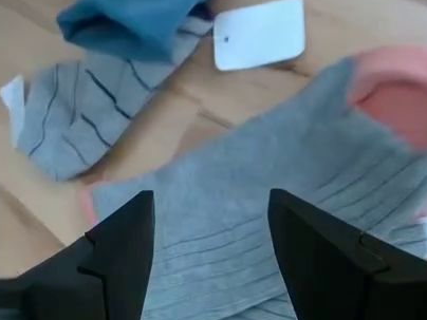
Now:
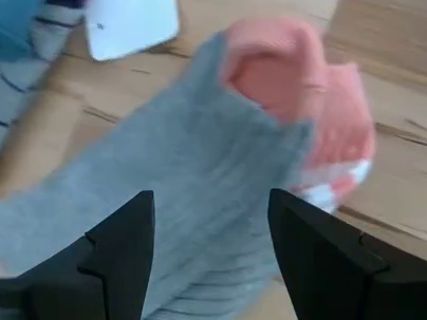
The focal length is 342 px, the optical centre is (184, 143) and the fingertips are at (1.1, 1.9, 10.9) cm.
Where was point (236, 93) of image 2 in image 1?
[365, 115]
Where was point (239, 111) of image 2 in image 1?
[366, 133]
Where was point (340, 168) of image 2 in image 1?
out of view
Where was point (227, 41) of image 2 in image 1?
[359, 66]
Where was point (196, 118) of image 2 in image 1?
[312, 134]
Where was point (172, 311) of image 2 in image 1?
[266, 310]
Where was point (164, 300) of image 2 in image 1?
[260, 300]
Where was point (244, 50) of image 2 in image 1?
[380, 76]
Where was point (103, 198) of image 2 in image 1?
[208, 195]
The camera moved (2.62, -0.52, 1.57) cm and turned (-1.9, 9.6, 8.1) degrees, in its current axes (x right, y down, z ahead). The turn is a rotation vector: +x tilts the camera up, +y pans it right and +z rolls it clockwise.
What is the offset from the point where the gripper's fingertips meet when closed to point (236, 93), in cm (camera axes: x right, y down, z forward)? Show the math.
Same point in image 1: (365, 115)
Lens distortion: small
Without the rotation = (365, 115) rotated by (1.9, -9.6, -8.1) degrees = (292, 86)
Shift in x = 292 - 236 = 56 px
Pixels from centre = 292 - 184 = 108 px
Depth = (focal length * move right - pixels from centre * move ahead) / shift = (342 * 2.62 - 108 * 1.57) / 56 = (896.04 - 169.56) / 56 = 726.48 / 56 = 13.0 cm
Right of the camera = (x - centre x) * depth / focal length = (236 - 184) * 13.0 / 342 = 2.0 cm
Down from the camera = (y - centre y) * depth / focal length = (93 - 143) * 13.0 / 342 = -1.9 cm
Offset = (right, down, depth) - fingertips = (2.0, -1.9, 13.0) - (1.1, 1.9, 10.9) = (0.9, -3.8, 2.1) cm
If I closed now, would that point be between the fingertips? no
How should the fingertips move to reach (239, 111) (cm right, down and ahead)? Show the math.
Same point in image 1: (366, 133)
Lens distortion: small
Without the rotation = (366, 133) rotated by (1.9, -9.6, -8.1) degrees = (295, 103)
Shift in x = 295 - 239 = 56 px
Pixels from centre = 295 - 184 = 111 px
Depth = (focal length * move right - pixels from centre * move ahead) / shift = (342 * 2.62 - 111 * 1.57) / 56 = (896.04 - 174.27) / 56 = 721.77 / 56 = 12.9 cm
Right of the camera = (x - centre x) * depth / focal length = (239 - 184) * 12.9 / 342 = 2.1 cm
Down from the camera = (y - centre y) * depth / focal length = (111 - 143) * 12.9 / 342 = -1.2 cm
Offset = (right, down, depth) - fingertips = (2.1, -1.2, 12.9) - (1.1, 1.9, 10.9) = (1.0, -3.1, 2.0) cm
If I closed now, would that point be between the fingertips? no
